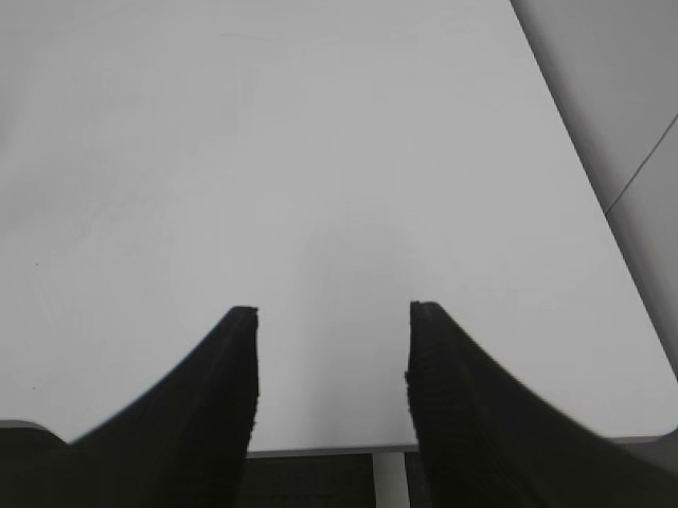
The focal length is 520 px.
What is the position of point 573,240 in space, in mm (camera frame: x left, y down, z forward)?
(-195, 5, 439)

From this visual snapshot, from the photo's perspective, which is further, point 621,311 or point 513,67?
point 513,67

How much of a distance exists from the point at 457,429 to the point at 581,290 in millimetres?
369

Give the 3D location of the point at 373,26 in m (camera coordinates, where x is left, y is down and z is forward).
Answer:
(-0.037, -0.240, 0.604)

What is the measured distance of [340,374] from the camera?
1.175ft

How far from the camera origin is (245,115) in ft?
1.64

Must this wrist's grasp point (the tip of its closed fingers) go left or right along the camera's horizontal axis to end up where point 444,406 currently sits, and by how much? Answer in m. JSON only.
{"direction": "right", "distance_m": 0.019}

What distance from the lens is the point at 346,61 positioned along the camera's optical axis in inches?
22.10

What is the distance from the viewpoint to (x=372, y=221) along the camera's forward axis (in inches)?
17.20

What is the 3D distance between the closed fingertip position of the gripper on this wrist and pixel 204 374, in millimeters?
40

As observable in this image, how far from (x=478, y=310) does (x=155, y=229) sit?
26.1 centimetres

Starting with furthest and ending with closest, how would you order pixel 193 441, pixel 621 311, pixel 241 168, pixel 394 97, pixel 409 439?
pixel 394 97 > pixel 241 168 > pixel 621 311 > pixel 409 439 > pixel 193 441

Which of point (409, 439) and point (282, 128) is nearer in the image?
point (409, 439)

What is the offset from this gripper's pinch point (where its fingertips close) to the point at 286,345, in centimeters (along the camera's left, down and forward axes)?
(3.8, 5.3, 24.6)

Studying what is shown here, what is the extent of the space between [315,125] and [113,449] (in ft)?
1.49

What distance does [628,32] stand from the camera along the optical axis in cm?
46.0

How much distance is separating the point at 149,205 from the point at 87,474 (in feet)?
1.29

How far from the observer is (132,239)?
409mm

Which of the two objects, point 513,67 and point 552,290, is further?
point 513,67

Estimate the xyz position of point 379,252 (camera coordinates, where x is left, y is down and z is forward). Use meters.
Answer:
(-0.031, 0.014, 0.420)

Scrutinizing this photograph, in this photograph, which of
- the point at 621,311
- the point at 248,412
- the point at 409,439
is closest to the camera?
the point at 248,412

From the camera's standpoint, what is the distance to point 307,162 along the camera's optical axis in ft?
1.54

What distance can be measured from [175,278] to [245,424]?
0.31 meters

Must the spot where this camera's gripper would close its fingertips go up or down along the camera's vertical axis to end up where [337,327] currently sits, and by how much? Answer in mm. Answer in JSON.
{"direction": "down", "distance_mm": 42}

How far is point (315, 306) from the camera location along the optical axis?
1.270 ft

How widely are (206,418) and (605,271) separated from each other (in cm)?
41.8

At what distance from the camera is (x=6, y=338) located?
0.35m
